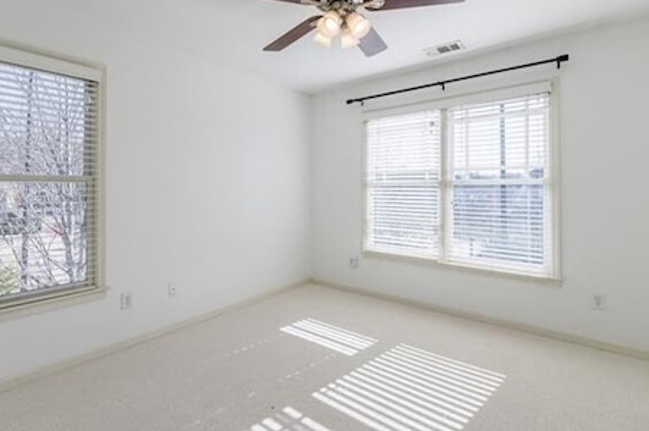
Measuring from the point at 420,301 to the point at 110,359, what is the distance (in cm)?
292

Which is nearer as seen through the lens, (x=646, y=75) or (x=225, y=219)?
(x=646, y=75)

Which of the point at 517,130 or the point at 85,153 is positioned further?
the point at 517,130

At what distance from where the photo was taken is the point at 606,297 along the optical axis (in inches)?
121

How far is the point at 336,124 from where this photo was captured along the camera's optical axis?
4.56 meters

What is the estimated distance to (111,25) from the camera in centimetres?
262

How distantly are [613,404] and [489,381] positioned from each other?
2.12ft

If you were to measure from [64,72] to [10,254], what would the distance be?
1285mm

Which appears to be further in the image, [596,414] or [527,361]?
[527,361]

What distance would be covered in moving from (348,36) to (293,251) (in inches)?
122

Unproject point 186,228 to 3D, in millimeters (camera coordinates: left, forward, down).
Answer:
(1303, 3352, 109)

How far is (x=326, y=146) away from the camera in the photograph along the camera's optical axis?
15.3ft

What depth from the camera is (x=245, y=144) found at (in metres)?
3.92

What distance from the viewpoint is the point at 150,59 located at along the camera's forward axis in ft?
9.53

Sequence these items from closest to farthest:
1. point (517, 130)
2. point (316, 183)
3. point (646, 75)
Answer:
1. point (646, 75)
2. point (517, 130)
3. point (316, 183)

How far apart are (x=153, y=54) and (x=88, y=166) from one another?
3.61 ft

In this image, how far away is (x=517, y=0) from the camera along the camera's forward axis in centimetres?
246

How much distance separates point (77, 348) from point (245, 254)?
69.0 inches

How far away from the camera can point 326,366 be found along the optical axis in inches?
108

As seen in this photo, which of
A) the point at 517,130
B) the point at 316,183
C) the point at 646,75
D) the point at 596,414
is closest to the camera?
the point at 596,414

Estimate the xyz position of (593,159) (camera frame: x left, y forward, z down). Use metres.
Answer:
(-2.14, 3.03, -0.47)

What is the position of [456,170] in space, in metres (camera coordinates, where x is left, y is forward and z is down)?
(-1.31, 3.73, -0.47)

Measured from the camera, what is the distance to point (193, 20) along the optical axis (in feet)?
8.50
